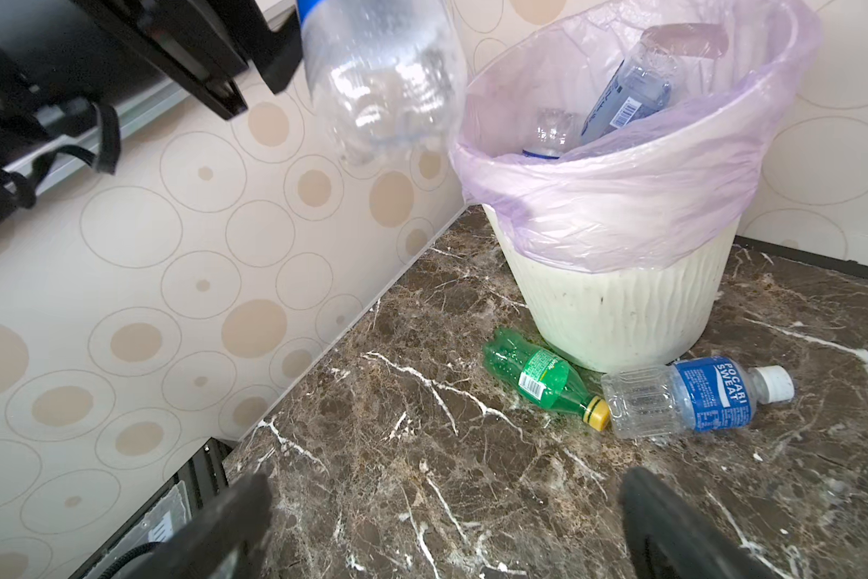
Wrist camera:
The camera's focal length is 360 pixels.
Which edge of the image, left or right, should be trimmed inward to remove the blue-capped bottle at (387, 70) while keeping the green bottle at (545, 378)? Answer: left
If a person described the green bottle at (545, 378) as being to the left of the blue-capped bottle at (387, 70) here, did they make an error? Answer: yes
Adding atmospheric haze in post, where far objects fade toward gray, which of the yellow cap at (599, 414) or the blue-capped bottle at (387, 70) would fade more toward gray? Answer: the yellow cap
